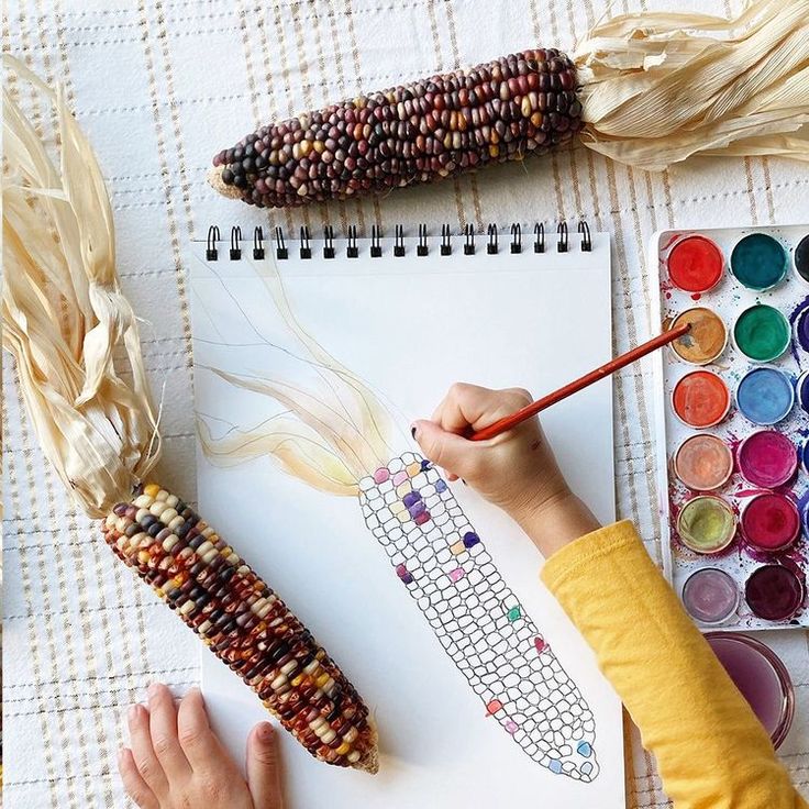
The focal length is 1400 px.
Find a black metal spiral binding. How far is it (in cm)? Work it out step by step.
Position in the image: (397, 240)
Edge pixels: (206, 246), (591, 236)
Apparent size = sqrt((591 - 206)^2 + (246 - 236)^2) = 385 px
Real size: about 21.2 cm
Distance from the camera = focal length * real size / apparent size = 1400 * 21.2 / 385 = 77.1 cm
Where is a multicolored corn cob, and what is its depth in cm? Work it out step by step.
Position in the image: (406, 134)
Edge pixels: (211, 184), (574, 91)
Apparent size = sqrt((574 - 211)^2 + (184 - 91)^2) = 375 px
Real size: about 19.6 cm
Distance from the camera = focal length * real size / apparent size = 1400 * 19.6 / 375 = 73.2 cm
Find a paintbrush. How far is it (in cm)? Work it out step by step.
Position in the image: (578, 385)
Edge pixels: (471, 440), (690, 325)
Apparent size = sqrt((690 - 471)^2 + (440 - 325)^2) = 247 px
Real size: about 12.7 cm
Distance from the camera = focal length * real size / apparent size = 1400 * 12.7 / 247 = 72.0 cm
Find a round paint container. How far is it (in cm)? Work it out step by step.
Position in the image: (757, 679)
Edge pixels: (726, 632), (788, 732)
Apparent size = sqrt((788 - 726)^2 + (732 - 632)^2) = 118 px
Real size: about 6.4 cm
Distance from the camera = focal length * real size / apparent size = 1400 * 6.4 / 118 = 75.9 cm
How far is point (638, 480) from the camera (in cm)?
77.7
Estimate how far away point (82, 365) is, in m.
0.729
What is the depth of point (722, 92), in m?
0.741
